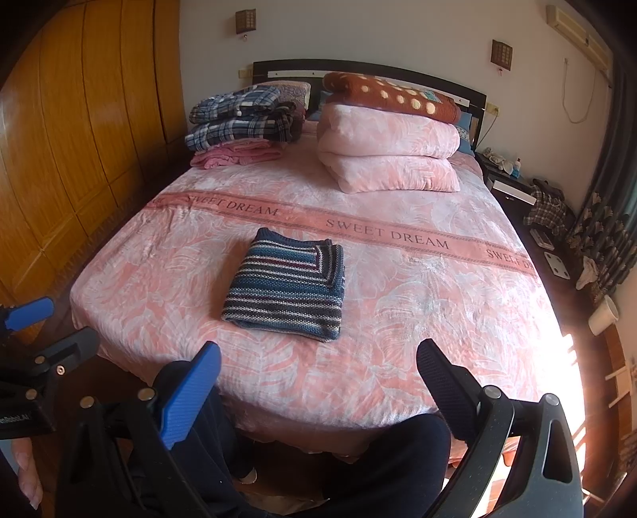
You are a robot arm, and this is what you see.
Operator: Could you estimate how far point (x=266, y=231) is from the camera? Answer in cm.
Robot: Approximately 64.2 centimetres.
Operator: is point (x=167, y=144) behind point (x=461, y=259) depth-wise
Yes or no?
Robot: Yes.
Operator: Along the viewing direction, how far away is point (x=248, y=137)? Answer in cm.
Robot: Approximately 100.9 centimetres.
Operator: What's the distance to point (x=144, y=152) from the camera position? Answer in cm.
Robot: Approximately 156.5 centimetres.
